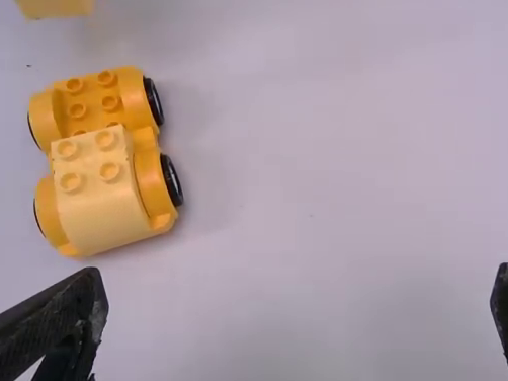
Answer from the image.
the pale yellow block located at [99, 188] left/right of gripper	left
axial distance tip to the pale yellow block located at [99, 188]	0.072m
